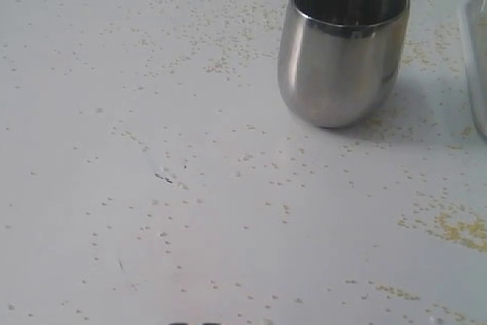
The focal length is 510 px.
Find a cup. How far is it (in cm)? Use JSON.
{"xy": [340, 46], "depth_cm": 28.2}
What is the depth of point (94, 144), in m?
0.345
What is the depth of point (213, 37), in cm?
42.4
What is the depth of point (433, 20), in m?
0.418
